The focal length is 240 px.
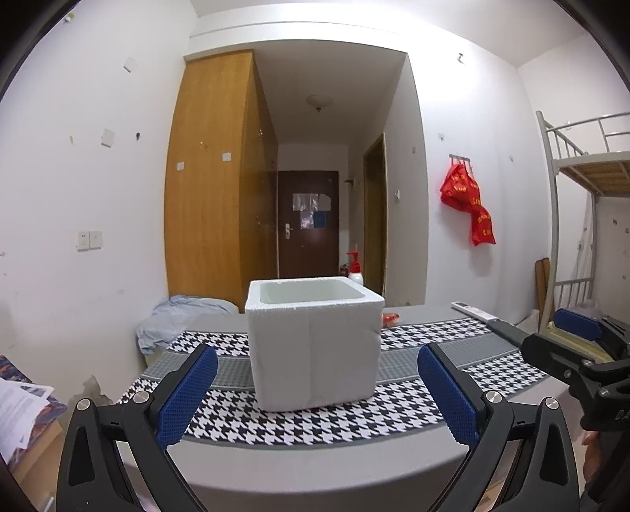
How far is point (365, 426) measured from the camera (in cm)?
27.3

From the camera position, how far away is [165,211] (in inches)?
57.31

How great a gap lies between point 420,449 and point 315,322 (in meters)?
0.21

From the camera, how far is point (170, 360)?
0.42 metres

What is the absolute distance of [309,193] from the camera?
3.96m

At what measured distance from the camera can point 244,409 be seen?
0.31m

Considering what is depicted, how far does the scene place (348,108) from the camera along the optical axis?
2.47 m

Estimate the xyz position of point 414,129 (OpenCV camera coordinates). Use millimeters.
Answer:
(744, -1112, 1513)

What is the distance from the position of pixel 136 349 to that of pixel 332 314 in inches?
54.97

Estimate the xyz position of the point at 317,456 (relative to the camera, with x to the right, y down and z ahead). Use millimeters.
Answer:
(1, 212, 224)

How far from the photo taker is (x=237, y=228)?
152.4cm

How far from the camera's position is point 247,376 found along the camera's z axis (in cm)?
39.8

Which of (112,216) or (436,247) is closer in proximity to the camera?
(112,216)

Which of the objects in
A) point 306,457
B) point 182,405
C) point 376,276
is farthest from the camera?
point 376,276

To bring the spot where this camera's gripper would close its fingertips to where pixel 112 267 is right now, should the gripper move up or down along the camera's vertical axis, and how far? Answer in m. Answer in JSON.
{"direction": "up", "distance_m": 0.071}

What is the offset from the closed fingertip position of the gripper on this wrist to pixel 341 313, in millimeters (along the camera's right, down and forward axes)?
(31, 13, 164)

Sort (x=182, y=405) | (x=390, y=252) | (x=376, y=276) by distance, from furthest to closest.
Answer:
(x=376, y=276), (x=390, y=252), (x=182, y=405)

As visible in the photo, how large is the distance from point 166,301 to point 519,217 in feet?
9.59

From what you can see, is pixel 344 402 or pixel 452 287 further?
pixel 452 287

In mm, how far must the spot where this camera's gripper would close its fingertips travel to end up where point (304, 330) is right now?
160

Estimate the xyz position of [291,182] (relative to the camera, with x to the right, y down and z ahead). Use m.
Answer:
(-0.435, -1.554, 3.915)

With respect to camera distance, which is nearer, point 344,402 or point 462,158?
point 344,402

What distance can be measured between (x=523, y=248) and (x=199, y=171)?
271.8cm

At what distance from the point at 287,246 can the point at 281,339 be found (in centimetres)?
386.5

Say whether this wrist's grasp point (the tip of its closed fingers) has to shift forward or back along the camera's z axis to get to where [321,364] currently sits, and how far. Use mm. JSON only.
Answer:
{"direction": "forward", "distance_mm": 169}

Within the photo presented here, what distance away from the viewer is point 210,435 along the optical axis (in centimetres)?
24.4

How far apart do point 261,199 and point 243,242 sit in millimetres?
952
